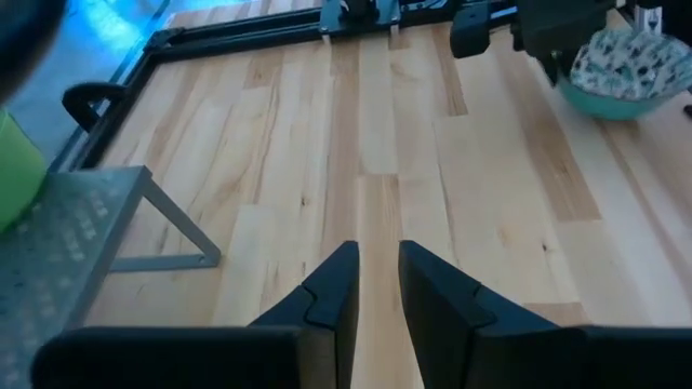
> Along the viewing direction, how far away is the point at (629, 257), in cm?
I'd estimate 28.5 cm.
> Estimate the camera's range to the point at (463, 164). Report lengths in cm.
37.0 cm from the camera.
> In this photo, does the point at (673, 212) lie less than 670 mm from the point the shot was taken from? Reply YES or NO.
YES
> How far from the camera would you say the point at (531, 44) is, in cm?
The camera is 29.5 cm from the point at (531, 44).
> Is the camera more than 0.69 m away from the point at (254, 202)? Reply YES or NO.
NO
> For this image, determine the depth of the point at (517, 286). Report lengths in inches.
I'd estimate 11.3 in.
